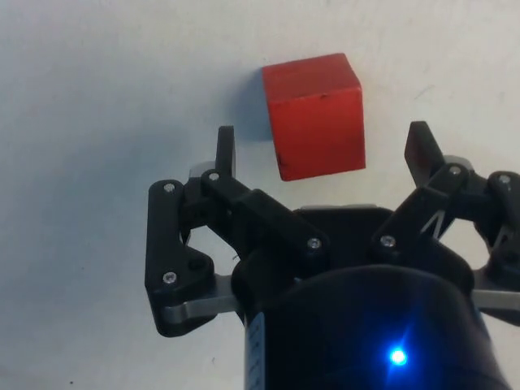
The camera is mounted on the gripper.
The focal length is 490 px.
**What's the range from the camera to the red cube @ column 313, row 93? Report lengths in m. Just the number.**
0.254

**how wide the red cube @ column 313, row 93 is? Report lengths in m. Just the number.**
0.048

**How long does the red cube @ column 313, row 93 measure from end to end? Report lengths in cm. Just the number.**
6.9

